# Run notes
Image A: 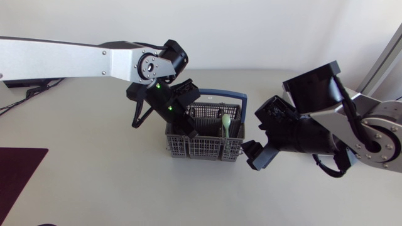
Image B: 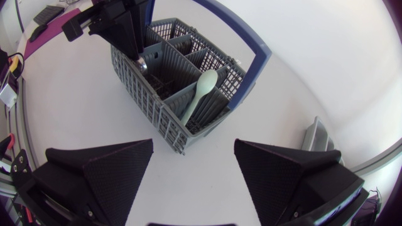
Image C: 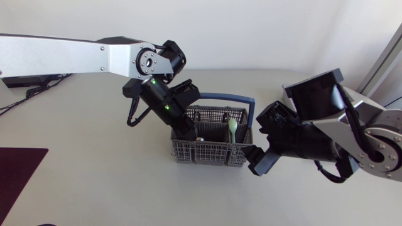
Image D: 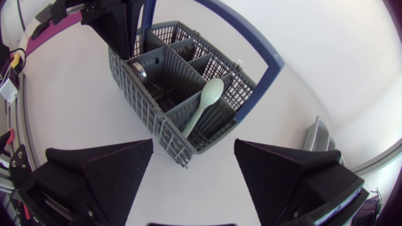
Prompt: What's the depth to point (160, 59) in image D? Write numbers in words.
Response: two hundred forty-one millimetres

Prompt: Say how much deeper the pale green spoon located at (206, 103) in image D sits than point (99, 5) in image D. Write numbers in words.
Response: one hundred millimetres

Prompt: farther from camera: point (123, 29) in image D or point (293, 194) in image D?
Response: point (123, 29) in image D

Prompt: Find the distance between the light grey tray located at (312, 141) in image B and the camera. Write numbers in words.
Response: two hundred eighty-six millimetres

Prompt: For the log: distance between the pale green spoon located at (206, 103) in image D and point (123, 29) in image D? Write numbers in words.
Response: one hundred thirty-nine millimetres

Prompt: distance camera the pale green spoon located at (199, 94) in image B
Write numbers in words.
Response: two hundred one millimetres

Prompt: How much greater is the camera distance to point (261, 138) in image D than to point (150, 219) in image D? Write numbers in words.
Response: one hundred thirty-six millimetres

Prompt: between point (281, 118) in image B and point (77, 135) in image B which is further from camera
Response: point (281, 118) in image B

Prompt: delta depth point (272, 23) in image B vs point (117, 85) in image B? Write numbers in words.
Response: two hundred eight millimetres

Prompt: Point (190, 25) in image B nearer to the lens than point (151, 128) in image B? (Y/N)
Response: N

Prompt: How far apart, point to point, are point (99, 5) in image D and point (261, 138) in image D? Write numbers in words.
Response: three hundred seventy-five millimetres

